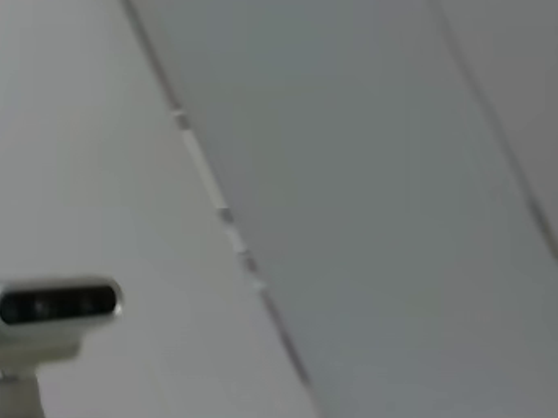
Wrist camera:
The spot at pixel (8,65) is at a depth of 96 centimetres.
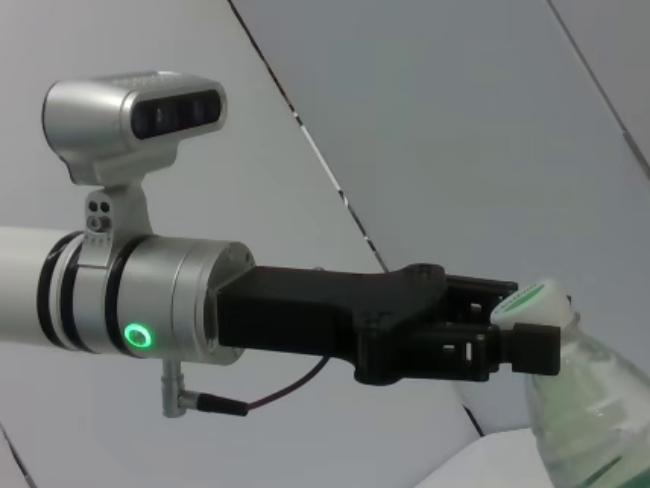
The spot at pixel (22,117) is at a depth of 89 centimetres.
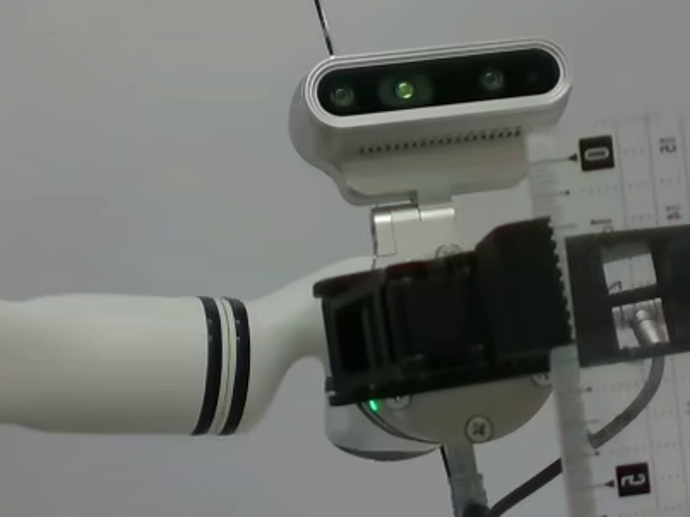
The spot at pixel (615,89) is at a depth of 77 centimetres.
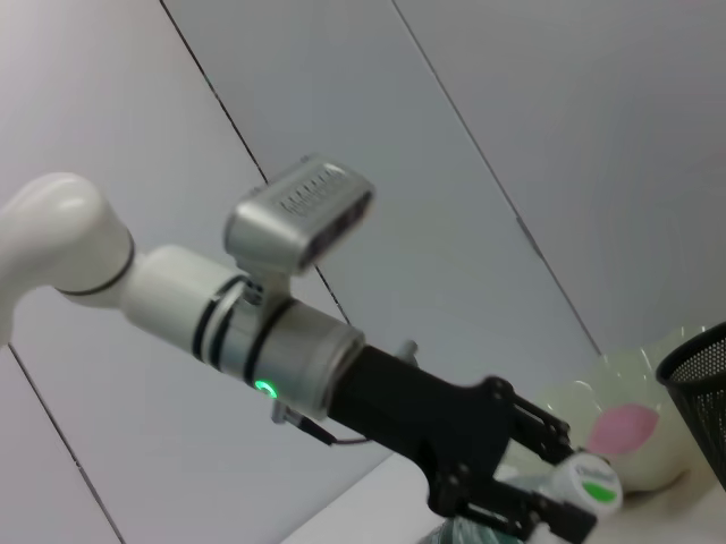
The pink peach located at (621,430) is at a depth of 48 centimetres.
